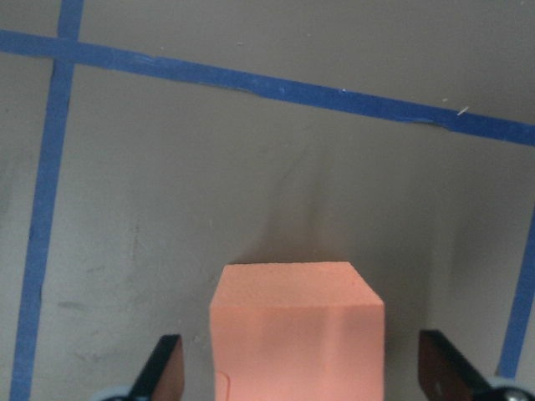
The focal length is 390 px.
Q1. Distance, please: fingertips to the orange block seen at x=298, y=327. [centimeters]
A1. 3.2

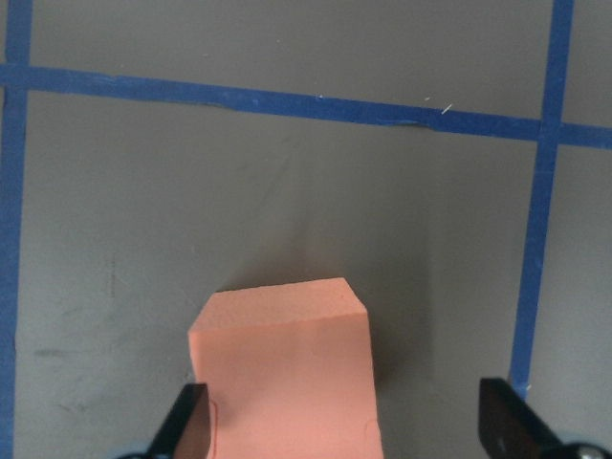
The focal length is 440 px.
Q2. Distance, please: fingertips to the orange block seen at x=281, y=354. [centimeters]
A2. 3.0

